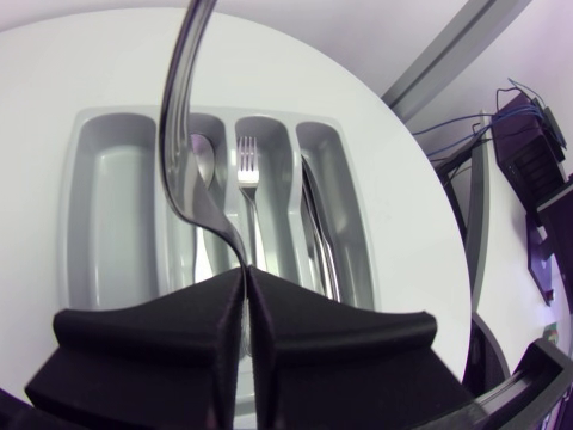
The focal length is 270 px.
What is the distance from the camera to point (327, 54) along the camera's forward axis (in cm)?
59.4

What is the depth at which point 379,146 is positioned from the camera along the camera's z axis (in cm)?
40.7

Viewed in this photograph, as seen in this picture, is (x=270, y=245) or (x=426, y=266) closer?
(x=270, y=245)

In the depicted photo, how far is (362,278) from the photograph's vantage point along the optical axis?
26.7cm

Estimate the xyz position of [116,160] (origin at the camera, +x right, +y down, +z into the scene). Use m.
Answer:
(-0.178, -0.057, 0.242)

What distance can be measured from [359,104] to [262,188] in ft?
0.857

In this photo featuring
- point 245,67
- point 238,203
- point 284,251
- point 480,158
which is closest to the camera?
point 238,203

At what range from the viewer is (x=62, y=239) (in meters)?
0.156

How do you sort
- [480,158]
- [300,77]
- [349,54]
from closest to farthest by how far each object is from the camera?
[300,77]
[349,54]
[480,158]

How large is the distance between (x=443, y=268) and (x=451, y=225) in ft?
0.298

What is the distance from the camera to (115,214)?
0.226m

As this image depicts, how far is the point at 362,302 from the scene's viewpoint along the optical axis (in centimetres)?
26.2

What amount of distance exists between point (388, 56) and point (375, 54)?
4.4cm

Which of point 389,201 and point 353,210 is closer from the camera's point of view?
point 353,210

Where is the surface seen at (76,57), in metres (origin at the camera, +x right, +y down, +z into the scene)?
(-0.298, -0.231, 0.257)

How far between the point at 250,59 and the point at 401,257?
1.209 feet

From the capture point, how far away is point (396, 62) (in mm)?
642

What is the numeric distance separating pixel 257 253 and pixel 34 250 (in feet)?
0.768

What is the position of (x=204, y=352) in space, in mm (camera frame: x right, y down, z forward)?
(-12, 23, 38)

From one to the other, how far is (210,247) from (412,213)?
30.1cm

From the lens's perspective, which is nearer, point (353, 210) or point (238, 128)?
point (238, 128)

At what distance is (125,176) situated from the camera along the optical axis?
24.2cm

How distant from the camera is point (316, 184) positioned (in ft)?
1.061
